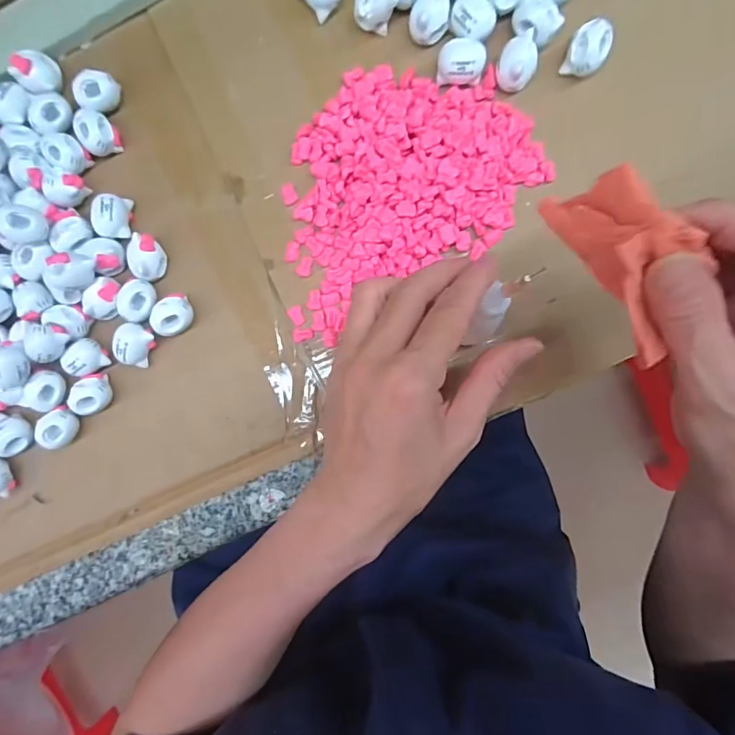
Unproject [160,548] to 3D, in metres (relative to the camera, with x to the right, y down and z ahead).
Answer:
(-0.138, 0.121, 0.291)

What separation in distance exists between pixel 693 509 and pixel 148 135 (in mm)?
377

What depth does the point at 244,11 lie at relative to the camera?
298mm

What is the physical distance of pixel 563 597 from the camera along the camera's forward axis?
0.37 m

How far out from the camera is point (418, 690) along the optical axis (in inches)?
8.59

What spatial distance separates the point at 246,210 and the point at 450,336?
6.38 inches

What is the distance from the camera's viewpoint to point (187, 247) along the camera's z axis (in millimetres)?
292

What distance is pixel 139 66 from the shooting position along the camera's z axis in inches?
11.66

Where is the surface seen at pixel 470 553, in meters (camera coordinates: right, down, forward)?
(0.087, 0.162, 0.400)

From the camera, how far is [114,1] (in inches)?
11.35

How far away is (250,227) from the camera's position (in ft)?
0.95

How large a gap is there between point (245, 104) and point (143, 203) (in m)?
0.09

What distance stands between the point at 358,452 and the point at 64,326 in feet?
0.66

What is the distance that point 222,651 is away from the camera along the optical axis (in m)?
0.24

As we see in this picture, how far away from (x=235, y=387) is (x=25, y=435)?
134 mm

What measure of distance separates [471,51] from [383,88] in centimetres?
5.1

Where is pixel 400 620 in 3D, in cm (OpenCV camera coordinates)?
(2.1, 17.2, 30.5)

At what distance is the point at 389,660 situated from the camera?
0.25 m
